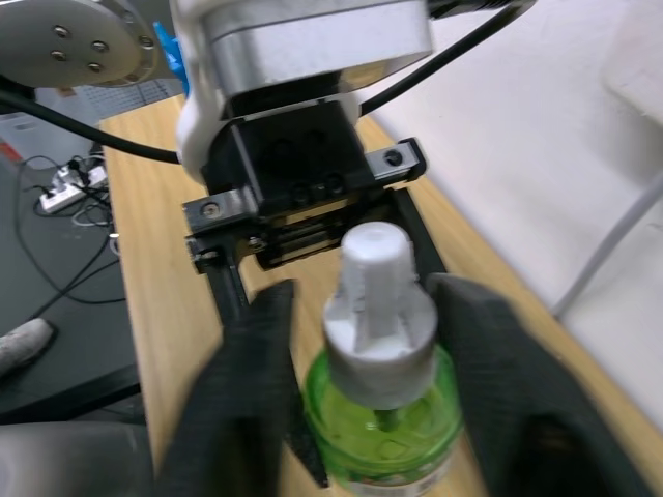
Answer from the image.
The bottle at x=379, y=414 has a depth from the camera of 99 mm.
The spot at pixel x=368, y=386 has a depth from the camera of 90 mm.
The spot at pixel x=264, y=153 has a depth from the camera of 116 mm.
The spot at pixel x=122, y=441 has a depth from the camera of 393 mm.
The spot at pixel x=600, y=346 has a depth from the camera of 295 mm.
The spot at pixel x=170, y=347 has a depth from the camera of 325 mm.
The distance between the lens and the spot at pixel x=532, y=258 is 335 mm.
